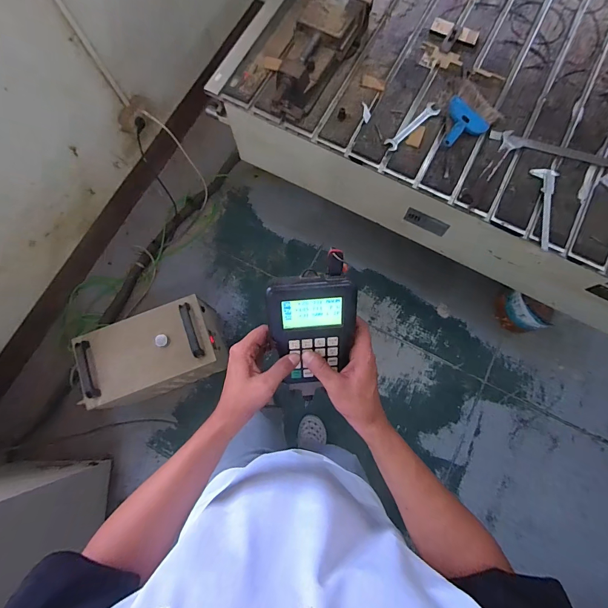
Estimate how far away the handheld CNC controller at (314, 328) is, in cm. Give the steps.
Edges: (311, 275), (311, 396)
True size parallel to the image plane ≈ 15.5 cm
Apparent size = 396 − 275 = 121 px
Focal length ≈ 340 px
Distance from the camera = focal length × true size ÷ apparent size = 340 × 15.5 ÷ 121 = 43.6 cm
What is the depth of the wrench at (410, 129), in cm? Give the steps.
Edges: (386, 150), (438, 107)
True size parallel to the image plane ≈ 17.9 cm
Apparent size = √((438 − 386)² + (150 − 107)²) = 67 px
Distance from the camera = focal length × true size ÷ apparent size = 340 × 17.9 ÷ 67 = 90.8 cm
